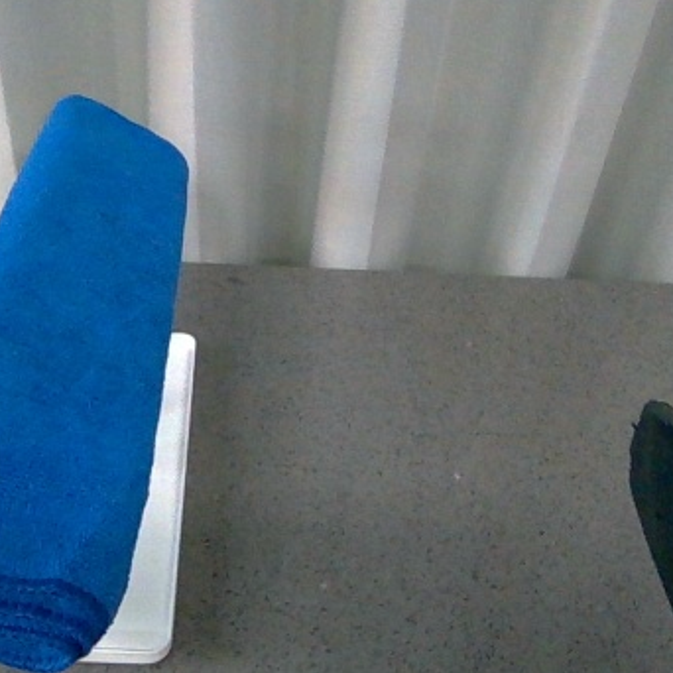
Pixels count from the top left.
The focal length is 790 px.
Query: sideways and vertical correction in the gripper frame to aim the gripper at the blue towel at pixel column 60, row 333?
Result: Left by 72 mm and down by 98 mm
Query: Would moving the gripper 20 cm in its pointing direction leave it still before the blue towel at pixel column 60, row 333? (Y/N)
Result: N
